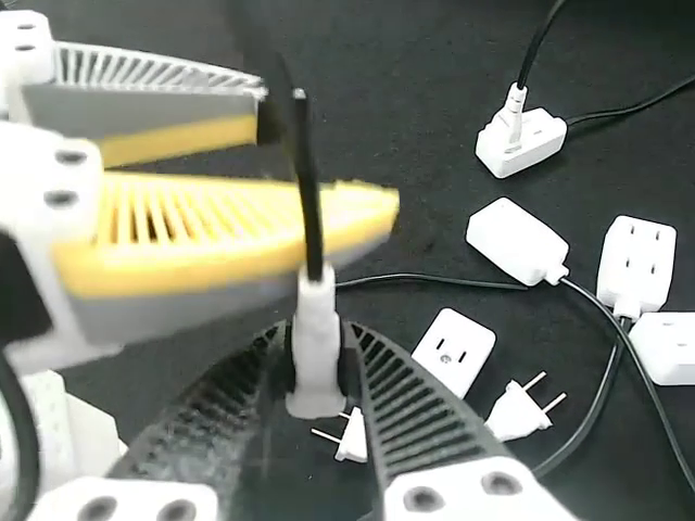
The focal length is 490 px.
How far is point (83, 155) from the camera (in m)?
0.074
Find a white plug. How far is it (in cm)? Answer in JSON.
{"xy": [316, 315], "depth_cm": 9.8}
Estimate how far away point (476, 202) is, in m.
0.300
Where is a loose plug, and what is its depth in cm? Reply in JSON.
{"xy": [520, 408], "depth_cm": 22.6}
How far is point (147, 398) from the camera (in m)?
0.261
